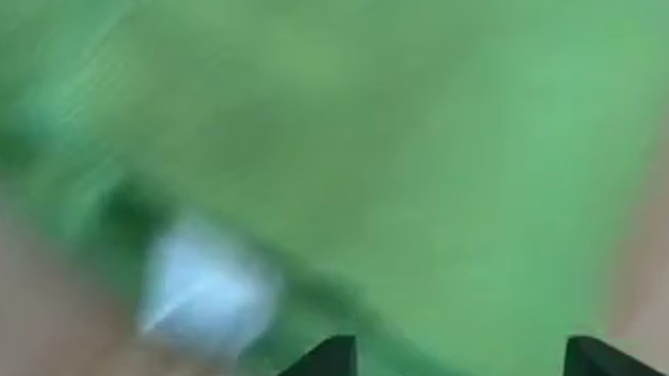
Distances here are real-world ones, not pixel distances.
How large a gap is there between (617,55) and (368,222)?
4.38 inches

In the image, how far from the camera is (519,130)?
20.6 centimetres

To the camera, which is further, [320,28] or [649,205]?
[649,205]

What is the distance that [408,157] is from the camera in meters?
0.191

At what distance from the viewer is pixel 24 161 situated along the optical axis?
156mm

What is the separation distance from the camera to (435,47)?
19.9 centimetres

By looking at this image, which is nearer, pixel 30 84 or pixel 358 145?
pixel 30 84

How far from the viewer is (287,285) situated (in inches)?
6.78

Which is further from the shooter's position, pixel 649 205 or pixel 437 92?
pixel 649 205

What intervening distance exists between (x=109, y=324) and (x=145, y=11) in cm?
7.4

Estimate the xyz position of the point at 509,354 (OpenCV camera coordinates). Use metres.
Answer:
(0.052, 0.049, 0.193)

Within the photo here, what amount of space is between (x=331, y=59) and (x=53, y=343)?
97 millimetres

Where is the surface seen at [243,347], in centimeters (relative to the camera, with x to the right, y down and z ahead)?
(-2.2, 3.9, 16.6)

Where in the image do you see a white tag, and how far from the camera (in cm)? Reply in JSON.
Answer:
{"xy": [201, 289], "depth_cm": 16.1}

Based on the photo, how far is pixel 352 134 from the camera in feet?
0.608

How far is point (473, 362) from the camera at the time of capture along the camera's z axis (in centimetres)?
18.8

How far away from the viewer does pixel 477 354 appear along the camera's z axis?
189mm

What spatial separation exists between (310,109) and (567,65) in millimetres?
91
